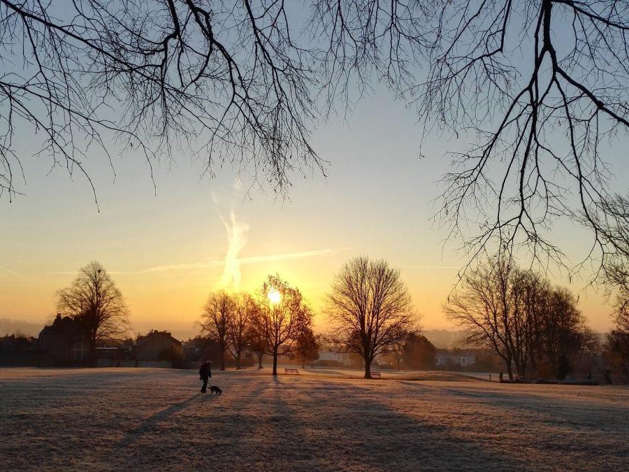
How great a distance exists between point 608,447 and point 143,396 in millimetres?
14981

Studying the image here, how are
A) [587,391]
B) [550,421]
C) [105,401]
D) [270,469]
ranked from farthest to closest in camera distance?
[587,391] > [105,401] > [550,421] > [270,469]

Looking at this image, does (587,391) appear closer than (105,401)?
No

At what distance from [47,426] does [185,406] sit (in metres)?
4.67

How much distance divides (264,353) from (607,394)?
1568 inches

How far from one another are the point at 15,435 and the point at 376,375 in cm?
5718

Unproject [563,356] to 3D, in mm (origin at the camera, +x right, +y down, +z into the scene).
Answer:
(27197, 13152, 53348)

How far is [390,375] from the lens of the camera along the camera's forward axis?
2683 inches

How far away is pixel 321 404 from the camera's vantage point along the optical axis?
57.3ft

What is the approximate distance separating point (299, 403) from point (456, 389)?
47.1 ft

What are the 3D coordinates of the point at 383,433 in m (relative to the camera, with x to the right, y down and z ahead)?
(1.68, 4.81, 11.97)

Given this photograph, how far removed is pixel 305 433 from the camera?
11872 mm

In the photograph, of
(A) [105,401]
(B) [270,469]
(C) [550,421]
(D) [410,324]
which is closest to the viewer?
(B) [270,469]

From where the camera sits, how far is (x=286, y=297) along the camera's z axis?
53797 millimetres

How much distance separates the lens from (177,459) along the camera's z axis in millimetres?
9552

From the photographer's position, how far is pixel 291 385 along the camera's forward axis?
2952cm

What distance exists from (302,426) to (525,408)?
28.4 ft

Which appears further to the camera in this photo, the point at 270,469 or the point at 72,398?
the point at 72,398

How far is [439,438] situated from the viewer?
11.6 metres

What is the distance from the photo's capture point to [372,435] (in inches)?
464

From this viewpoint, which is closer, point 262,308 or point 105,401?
point 105,401

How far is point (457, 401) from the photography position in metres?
19.9

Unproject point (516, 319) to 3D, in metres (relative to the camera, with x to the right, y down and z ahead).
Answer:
(21.67, 8.97, 52.63)
